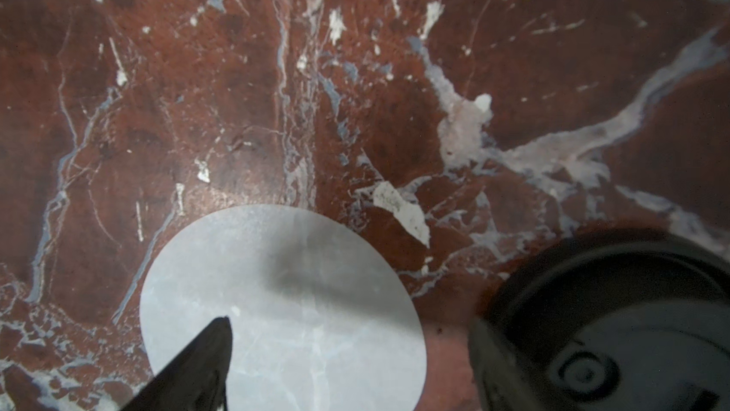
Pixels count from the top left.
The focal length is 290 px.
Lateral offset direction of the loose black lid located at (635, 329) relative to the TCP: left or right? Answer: Right.
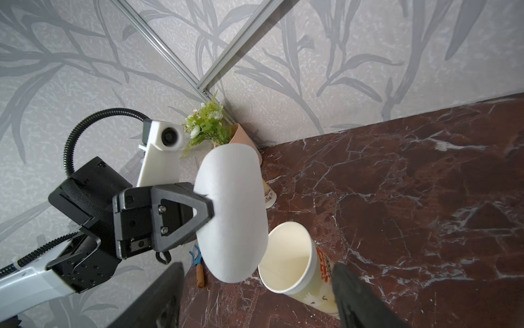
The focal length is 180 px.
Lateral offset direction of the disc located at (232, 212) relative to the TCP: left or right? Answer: Left.
